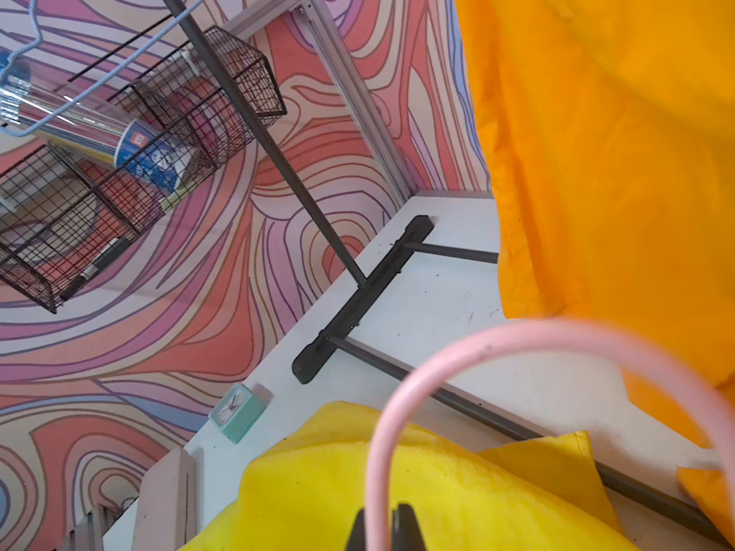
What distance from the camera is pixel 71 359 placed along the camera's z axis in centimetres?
61.6

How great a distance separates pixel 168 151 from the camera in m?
0.509

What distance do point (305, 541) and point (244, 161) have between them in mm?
566

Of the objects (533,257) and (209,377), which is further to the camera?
(209,377)

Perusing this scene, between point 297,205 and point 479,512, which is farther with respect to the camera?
point 297,205

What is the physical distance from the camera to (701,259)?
0.262 meters

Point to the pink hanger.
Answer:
(558,333)

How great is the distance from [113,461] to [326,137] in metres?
0.602

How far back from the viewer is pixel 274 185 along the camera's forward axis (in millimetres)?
737

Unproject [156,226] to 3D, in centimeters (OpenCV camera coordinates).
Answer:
(-31.2, -6.7, 65.1)

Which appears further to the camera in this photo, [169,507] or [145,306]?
[145,306]

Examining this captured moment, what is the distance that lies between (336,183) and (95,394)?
0.498m

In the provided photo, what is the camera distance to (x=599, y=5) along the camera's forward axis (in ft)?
0.508

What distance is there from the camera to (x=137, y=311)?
0.651 m

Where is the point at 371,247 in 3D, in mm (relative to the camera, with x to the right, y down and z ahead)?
(9, -45, 764)

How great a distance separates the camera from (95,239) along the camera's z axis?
1.930 feet

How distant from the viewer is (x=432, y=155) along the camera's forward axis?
76.8 centimetres

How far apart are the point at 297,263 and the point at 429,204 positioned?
0.260m
